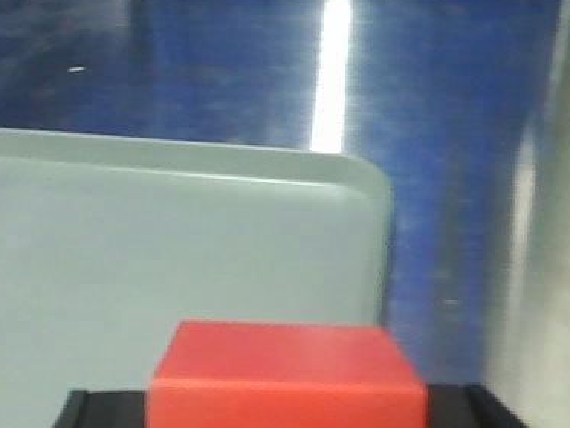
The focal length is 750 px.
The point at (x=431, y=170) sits 40.9 cm from the camera.
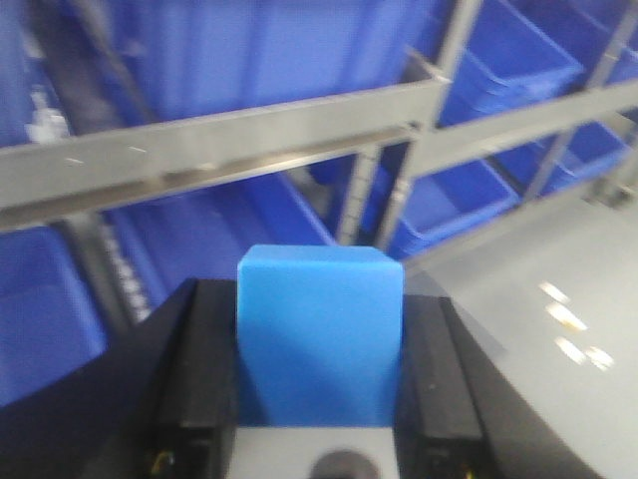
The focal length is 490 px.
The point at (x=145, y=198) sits 58.9 cm from the camera.
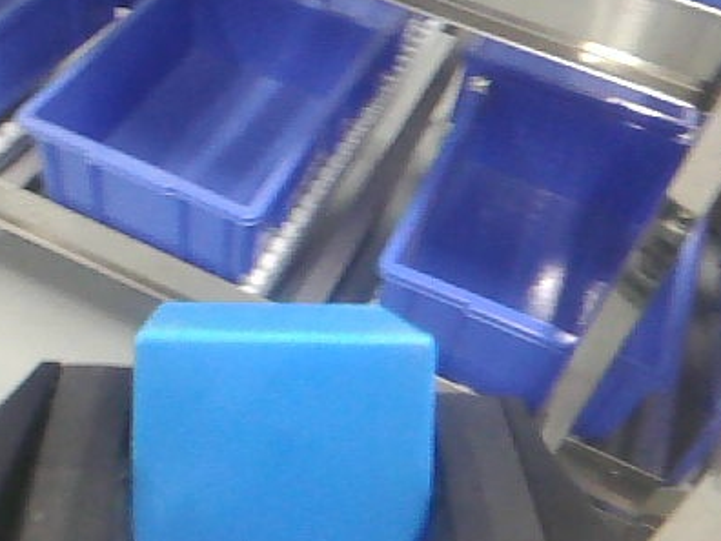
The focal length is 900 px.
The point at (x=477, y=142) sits 141.5 cm from the camera.
